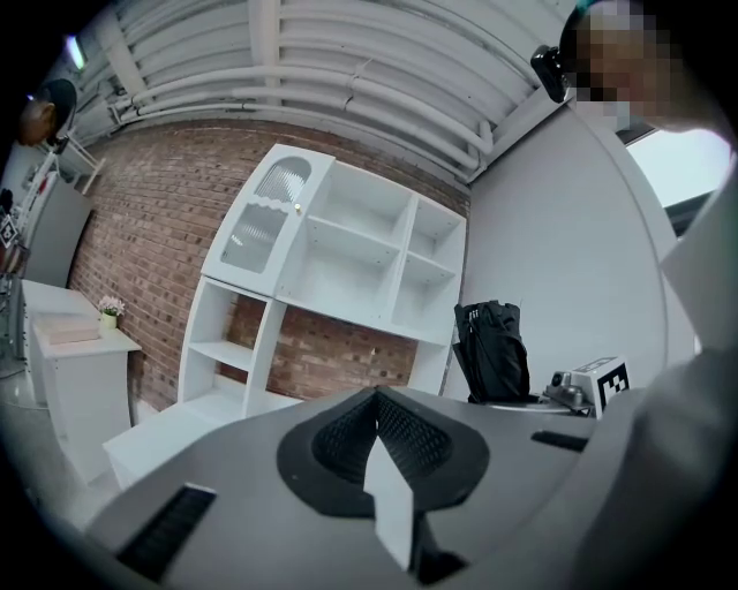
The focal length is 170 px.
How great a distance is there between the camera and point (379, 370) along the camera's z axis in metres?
0.933

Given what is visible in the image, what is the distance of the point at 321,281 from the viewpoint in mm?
827

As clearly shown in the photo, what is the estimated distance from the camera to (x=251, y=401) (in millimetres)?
515

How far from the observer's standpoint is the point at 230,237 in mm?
516

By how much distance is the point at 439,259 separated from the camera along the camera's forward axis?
919 millimetres

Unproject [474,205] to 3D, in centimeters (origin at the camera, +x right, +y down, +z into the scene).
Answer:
(84.9, -77.8, 121.8)

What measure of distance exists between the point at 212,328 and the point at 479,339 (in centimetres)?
89.3

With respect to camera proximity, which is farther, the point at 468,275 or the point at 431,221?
the point at 468,275

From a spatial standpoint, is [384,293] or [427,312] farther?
[427,312]

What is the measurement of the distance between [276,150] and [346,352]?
1.048 meters

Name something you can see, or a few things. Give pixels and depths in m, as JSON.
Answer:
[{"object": "umbrella", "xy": [490, 352], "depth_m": 0.163}]

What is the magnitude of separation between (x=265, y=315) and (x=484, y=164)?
1631 millimetres

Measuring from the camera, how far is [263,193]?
0.562 m

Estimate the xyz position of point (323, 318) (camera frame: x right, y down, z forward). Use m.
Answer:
(-0.252, 0.100, 0.884)

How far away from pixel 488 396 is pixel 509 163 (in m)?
1.607

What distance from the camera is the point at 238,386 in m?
0.657

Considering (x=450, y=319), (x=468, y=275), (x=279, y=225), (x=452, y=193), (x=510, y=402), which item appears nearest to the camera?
(x=510, y=402)

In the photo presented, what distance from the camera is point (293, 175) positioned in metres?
0.601
